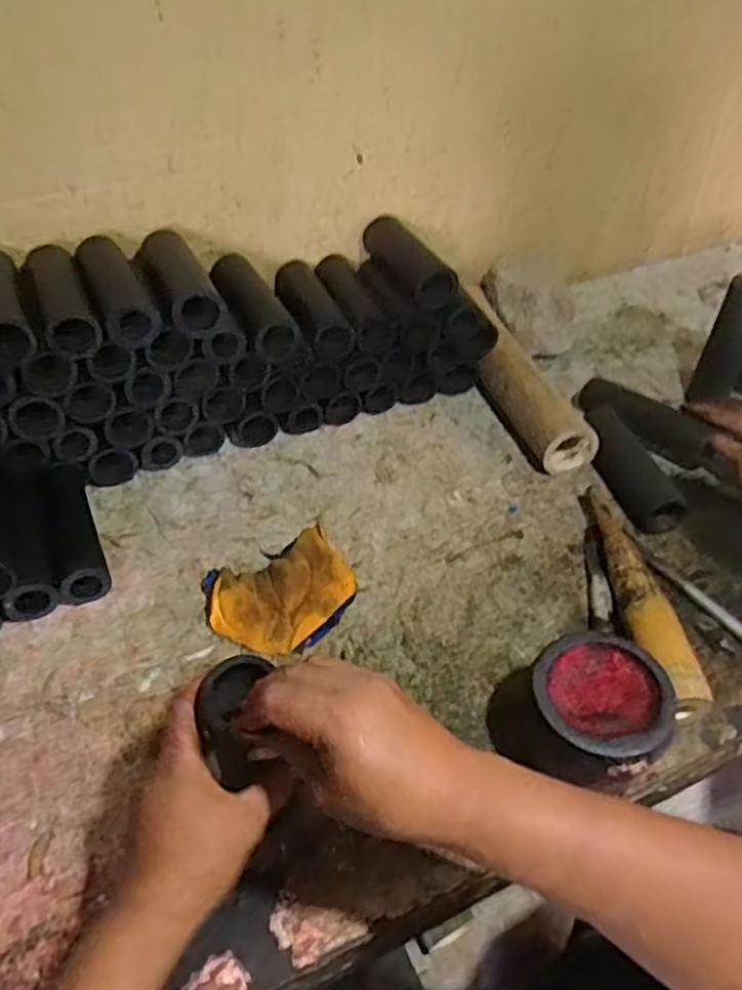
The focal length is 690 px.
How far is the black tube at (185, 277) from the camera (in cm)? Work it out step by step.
Endpoints: (154, 232), (208, 334)
Real span ≈ 13.2 cm
Apparent span = √((208 − 154)² + (334 − 232)²) = 115 px
Distance from the camera = focal length × real span / apparent span = 690 × 13.2 / 115 = 79.2 cm
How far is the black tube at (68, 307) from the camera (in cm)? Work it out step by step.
Endpoints: (39, 247), (84, 357)
Real span ≈ 13.1 cm
Apparent span = √((84 − 39)² + (357 − 247)²) = 119 px
Distance from the camera = focal length × real span / apparent span = 690 × 13.1 / 119 = 76.0 cm
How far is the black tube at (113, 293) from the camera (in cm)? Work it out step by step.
Endpoints: (89, 237), (144, 347)
Real span ≈ 13.7 cm
Apparent span = √((144 − 89)² + (347 − 237)²) = 123 px
Distance from the camera = focal length × real span / apparent span = 690 × 13.7 / 123 = 76.9 cm
